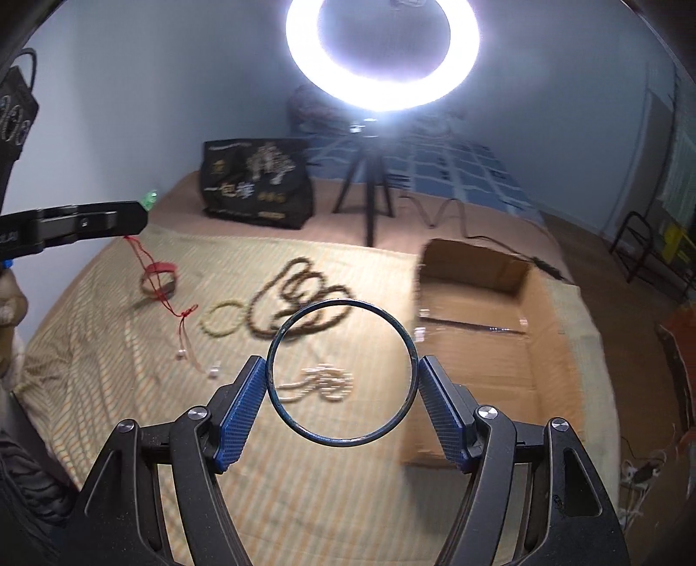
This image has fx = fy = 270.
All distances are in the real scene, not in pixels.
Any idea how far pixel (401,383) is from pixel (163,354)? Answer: about 27.4 cm
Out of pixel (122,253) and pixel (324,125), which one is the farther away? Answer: pixel (324,125)
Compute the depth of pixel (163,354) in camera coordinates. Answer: about 26.4 cm
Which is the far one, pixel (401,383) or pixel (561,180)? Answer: pixel (561,180)
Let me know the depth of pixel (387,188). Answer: about 45.0 cm
